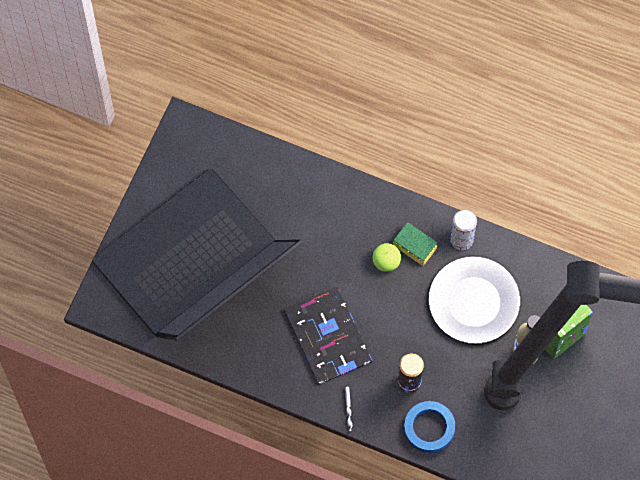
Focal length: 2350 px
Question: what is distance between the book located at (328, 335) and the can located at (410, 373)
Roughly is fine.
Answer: 25 cm

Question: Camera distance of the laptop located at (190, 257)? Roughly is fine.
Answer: 539 cm

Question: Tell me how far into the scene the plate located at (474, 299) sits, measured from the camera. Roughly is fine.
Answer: 537 cm

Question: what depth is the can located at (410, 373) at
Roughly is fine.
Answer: 517 cm

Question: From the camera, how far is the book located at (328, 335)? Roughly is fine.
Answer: 533 cm

